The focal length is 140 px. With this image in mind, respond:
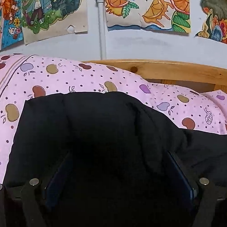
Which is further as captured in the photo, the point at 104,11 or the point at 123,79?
the point at 104,11

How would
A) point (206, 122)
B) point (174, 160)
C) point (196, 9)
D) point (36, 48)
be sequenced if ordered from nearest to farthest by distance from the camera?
1. point (174, 160)
2. point (206, 122)
3. point (196, 9)
4. point (36, 48)

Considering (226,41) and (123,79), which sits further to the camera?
(226,41)

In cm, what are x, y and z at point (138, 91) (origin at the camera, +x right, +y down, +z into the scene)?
(3.4, -3.0, 18.3)

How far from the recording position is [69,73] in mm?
169

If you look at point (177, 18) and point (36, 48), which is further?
point (36, 48)

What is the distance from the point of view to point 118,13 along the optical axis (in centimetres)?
33.1

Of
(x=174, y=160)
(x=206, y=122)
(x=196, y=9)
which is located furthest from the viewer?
(x=196, y=9)

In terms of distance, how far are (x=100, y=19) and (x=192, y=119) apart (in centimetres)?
37.3

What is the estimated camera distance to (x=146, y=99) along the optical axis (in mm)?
176

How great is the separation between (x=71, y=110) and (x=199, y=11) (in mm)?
472

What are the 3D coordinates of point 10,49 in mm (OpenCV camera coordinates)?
(-415, -257, 397)

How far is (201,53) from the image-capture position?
364 millimetres

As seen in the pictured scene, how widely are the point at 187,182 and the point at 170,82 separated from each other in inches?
14.09

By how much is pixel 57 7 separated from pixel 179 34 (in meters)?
0.40

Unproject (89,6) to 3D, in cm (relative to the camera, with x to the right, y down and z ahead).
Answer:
(-7.5, -32.2, 32.0)

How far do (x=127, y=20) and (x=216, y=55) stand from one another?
1.062 feet

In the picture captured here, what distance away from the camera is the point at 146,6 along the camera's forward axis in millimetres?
307

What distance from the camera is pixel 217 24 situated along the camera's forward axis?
291 millimetres

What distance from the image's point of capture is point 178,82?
37.1 cm

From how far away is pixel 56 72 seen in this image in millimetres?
164

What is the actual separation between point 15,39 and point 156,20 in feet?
1.64

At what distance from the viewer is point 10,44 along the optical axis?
38.5 cm
